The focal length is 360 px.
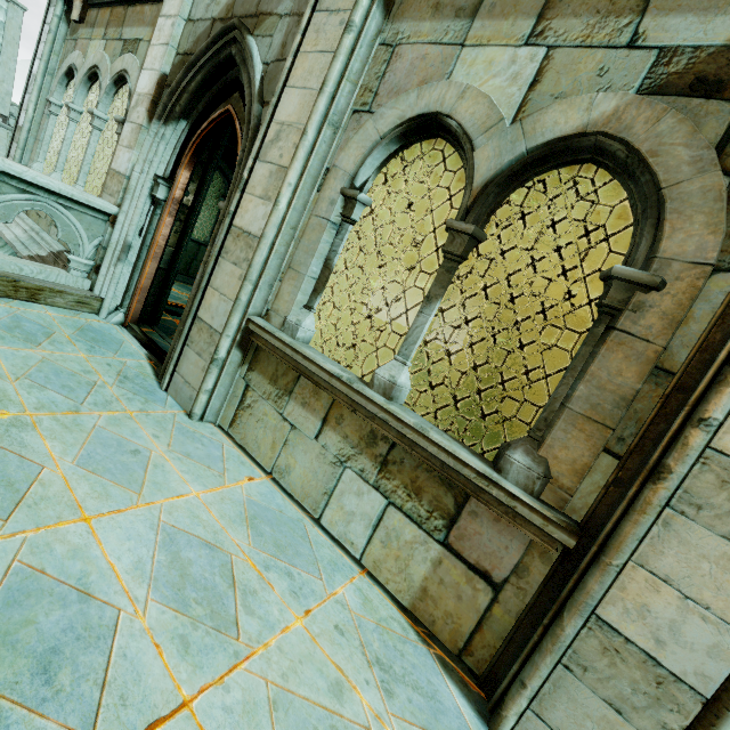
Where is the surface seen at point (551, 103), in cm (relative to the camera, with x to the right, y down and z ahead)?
(104, -146, 204)

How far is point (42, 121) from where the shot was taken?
20.9 feet

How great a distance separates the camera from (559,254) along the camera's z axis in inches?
537

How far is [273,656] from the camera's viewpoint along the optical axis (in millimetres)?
1622

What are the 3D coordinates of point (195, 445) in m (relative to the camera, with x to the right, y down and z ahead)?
(-1.32, 0.63, 2.84)

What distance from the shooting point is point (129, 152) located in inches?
166

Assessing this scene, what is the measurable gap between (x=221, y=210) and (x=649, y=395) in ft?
11.4

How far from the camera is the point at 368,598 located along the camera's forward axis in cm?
219

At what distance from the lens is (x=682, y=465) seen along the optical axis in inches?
57.9

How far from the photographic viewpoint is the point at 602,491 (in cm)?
174

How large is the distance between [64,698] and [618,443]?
2.38 m

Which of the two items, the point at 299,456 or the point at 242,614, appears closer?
the point at 242,614

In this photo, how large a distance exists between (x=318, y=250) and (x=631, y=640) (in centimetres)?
283

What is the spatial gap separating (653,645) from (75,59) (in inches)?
370

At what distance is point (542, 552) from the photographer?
1.86 m

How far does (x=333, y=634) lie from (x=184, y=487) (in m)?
1.27

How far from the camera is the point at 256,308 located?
3076mm

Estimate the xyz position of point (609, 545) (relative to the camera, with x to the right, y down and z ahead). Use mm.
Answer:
(1060, 784, 1582)

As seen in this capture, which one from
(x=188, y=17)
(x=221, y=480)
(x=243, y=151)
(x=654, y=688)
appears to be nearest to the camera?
(x=654, y=688)

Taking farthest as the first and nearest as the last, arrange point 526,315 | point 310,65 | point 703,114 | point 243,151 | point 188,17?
point 526,315
point 188,17
point 243,151
point 310,65
point 703,114

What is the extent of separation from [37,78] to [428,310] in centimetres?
842

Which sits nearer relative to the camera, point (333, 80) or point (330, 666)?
point (330, 666)

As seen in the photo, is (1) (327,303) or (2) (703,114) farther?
(1) (327,303)
